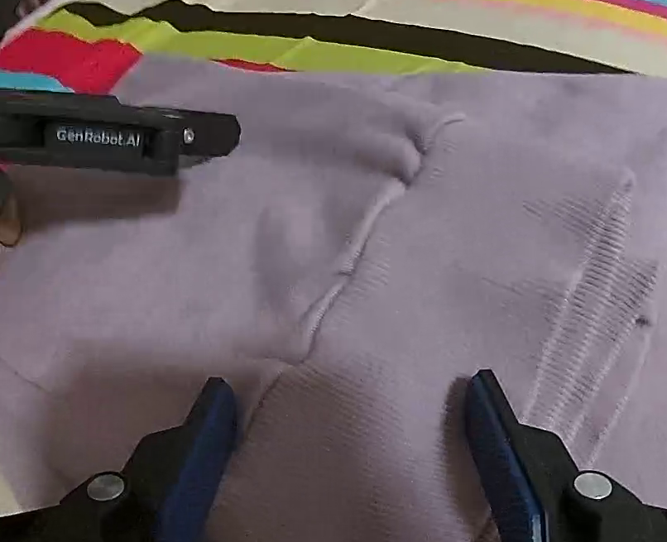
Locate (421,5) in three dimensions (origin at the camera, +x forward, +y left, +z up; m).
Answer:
(0.365, -0.069, 0.212)

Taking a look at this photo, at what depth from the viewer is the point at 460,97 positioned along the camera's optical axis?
0.221 metres

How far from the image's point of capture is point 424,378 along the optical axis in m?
0.119

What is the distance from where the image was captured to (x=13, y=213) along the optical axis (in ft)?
0.640

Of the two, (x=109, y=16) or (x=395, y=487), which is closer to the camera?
(x=395, y=487)

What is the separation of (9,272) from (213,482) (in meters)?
0.155

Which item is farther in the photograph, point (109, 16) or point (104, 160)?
point (109, 16)

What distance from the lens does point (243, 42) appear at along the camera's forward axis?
0.367m

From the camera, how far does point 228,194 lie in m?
0.194

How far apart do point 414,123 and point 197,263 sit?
91 millimetres

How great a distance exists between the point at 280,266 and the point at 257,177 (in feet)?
0.167

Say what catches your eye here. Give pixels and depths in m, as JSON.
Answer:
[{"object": "pants", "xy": [516, 230], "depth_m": 0.138}, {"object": "ribbed cuff", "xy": [351, 501], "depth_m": 0.104}]

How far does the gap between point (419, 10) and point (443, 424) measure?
346mm

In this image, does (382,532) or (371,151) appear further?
(371,151)

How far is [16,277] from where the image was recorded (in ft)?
0.614

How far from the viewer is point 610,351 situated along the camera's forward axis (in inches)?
4.62

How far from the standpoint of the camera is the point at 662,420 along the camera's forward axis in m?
0.117

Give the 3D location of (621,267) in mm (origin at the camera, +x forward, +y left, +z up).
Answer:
(122, -77, 1)
